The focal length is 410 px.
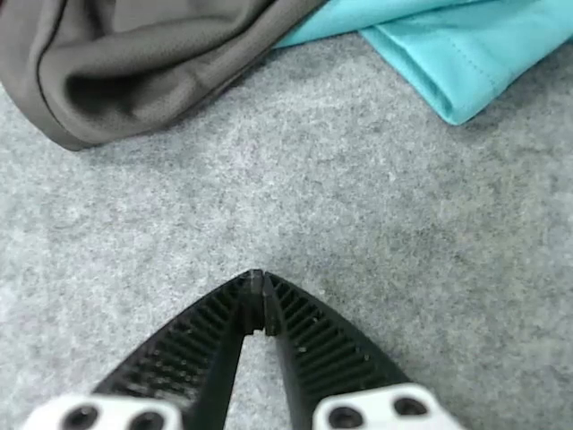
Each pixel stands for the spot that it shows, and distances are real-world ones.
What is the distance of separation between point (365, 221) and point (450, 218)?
2.7 centimetres

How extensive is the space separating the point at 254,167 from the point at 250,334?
55 millimetres

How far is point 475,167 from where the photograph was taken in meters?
0.131

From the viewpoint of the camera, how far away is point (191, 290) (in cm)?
13.8

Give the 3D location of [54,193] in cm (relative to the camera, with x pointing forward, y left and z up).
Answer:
(14.8, 8.1, 0.7)

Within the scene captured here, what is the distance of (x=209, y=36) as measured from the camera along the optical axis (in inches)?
5.51

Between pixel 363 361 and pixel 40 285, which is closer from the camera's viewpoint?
pixel 363 361

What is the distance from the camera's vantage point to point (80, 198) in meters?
0.147

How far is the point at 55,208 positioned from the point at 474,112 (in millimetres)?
144

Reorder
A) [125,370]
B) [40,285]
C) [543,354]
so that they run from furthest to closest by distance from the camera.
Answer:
[40,285] > [543,354] > [125,370]

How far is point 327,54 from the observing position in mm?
142

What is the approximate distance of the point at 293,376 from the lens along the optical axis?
0.085 m

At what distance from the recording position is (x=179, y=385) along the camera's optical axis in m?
0.083

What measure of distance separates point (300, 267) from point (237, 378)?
0.041 metres

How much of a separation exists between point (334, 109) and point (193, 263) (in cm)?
7.1

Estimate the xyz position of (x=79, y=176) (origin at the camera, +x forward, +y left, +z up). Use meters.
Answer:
(0.148, 0.071, 0.012)

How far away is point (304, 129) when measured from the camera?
0.139m

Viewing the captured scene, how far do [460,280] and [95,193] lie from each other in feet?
0.417

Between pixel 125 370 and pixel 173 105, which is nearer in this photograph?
pixel 125 370

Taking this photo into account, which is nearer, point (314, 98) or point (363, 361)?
point (363, 361)

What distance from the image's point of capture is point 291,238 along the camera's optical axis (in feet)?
0.443

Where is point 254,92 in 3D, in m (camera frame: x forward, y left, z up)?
(0.143, 0.008, 0.042)

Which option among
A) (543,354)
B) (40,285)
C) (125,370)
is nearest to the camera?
(125,370)
